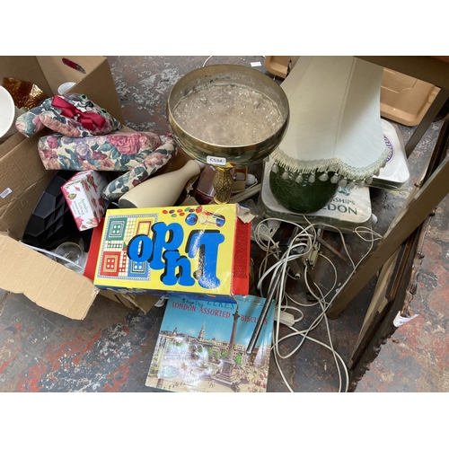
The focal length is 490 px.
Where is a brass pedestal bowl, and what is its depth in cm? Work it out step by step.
Location: (226, 119)
Edge pixels: (201, 69), (250, 164)
Apparent span = √((250 - 201)² + (164 - 69)²) = 107 px
Real span ≈ 17.8 cm
Depth = focal length × real span / apparent span = 490 × 17.8 / 107 = 81.5 cm
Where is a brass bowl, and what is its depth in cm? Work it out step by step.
Location: (232, 82)
Edge pixels: (167, 104), (287, 125)
Apparent span = √((287 - 167)² + (125 - 104)²) = 122 px
Real span ≈ 20.0 cm
Depth = focal length × real span / apparent span = 490 × 20.0 / 122 = 80.3 cm
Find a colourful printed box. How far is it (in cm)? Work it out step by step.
Location: (175, 250)
Edge pixels: (100, 250), (249, 250)
Apparent span = 249 - 100 = 149 px
Real span ≈ 26.0 cm
Depth = focal length × real span / apparent span = 490 × 26.0 / 149 = 85.5 cm
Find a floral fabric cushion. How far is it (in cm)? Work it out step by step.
Location: (110, 155)
Edge pixels: (39, 154), (171, 157)
Apparent span = √((171 - 39)² + (157 - 154)²) = 132 px
Real span ≈ 25.8 cm
Depth = focal length × real span / apparent span = 490 × 25.8 / 132 = 95.8 cm
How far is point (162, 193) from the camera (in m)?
0.947
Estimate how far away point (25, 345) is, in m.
1.010
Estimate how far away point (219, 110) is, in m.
0.826
